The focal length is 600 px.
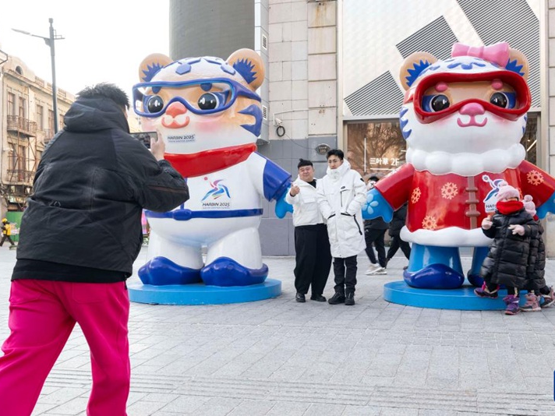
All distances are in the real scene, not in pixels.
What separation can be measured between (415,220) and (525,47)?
6.63m

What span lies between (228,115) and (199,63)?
2.20 ft

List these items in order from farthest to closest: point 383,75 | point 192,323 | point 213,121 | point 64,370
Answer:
point 383,75 > point 213,121 > point 192,323 > point 64,370

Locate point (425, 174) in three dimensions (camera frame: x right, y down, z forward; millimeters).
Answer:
(1576, -360, 6361)

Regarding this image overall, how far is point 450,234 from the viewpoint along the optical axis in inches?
238

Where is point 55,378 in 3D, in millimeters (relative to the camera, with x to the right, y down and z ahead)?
(-1345, 1038, 3685)

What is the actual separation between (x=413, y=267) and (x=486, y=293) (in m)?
0.92

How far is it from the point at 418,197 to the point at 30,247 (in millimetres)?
4744

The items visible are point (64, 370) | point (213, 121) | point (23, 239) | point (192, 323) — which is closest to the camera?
point (23, 239)

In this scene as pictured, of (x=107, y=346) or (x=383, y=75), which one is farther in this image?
(x=383, y=75)

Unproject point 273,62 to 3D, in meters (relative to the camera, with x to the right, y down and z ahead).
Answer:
(-0.07, -2.97, 12.31)

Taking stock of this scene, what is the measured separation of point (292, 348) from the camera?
14.4 ft

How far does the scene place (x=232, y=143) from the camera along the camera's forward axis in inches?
262

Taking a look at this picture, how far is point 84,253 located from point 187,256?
453cm

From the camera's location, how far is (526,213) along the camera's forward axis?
5.62 metres

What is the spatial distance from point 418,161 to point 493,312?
1.73 m

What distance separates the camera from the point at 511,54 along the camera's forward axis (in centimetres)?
650

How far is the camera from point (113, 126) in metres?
2.51

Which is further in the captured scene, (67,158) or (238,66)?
(238,66)

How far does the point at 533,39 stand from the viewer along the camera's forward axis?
36.8 ft

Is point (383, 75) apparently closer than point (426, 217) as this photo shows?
No

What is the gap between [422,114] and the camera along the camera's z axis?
6.06 m

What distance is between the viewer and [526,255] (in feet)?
18.1
